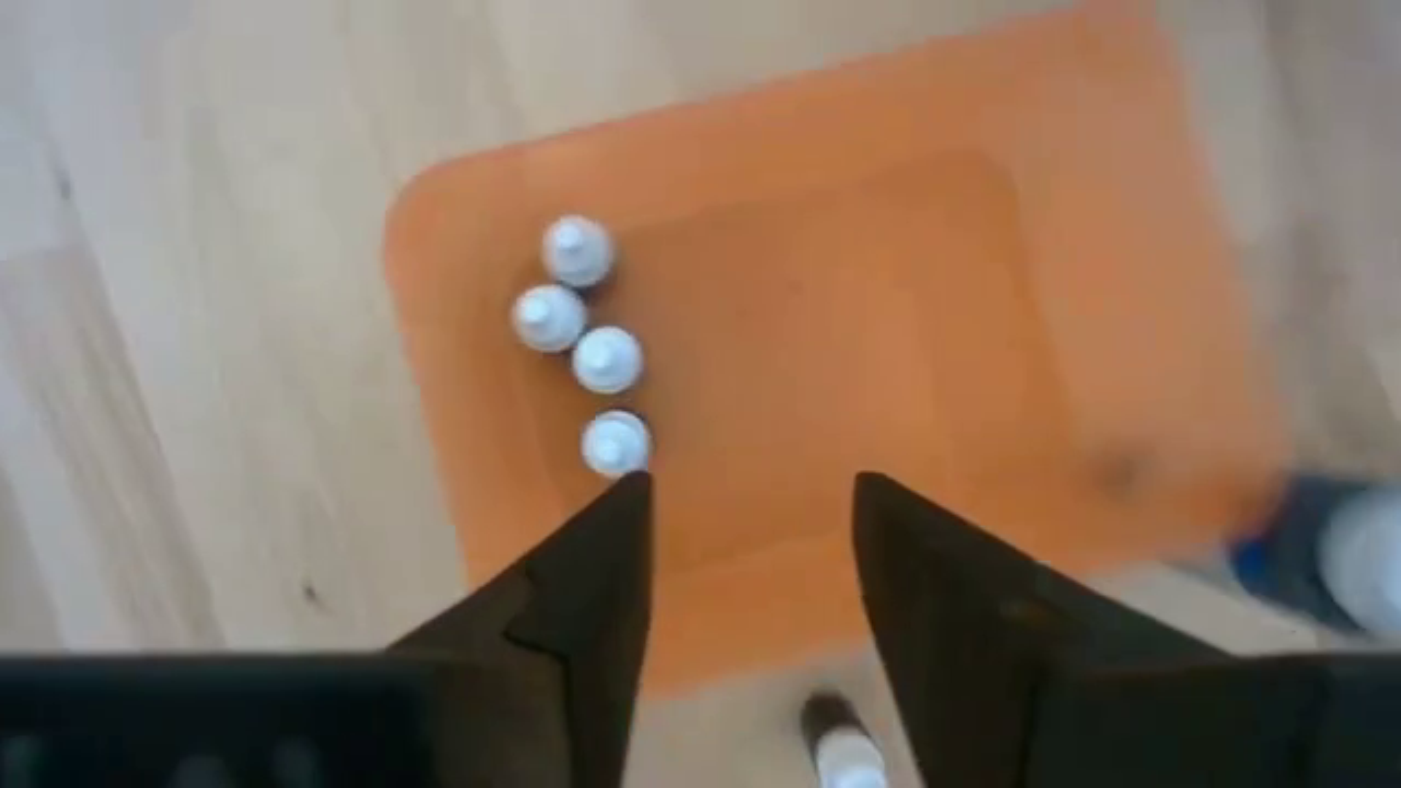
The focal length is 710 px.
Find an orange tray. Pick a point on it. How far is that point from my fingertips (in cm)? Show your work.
Where the fingertips would meet: at (768, 516), depth ≈ 10.9 cm
Orange tray: at (876, 309), depth ≈ 22.5 cm
Forward = object depth - fingertip depth = 22.5 - 10.9 = 11.6 cm
Right of the fingertips ≈ 4.6 cm
Down from the fingertips ≈ -4.6 cm
Straight-line distance = √(forward² + right² + down²) = √(11.6² + 4.6² + (-4.6)²) = 13.3 cm
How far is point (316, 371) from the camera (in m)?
0.22
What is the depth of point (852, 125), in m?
0.23
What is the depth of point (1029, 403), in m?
0.23
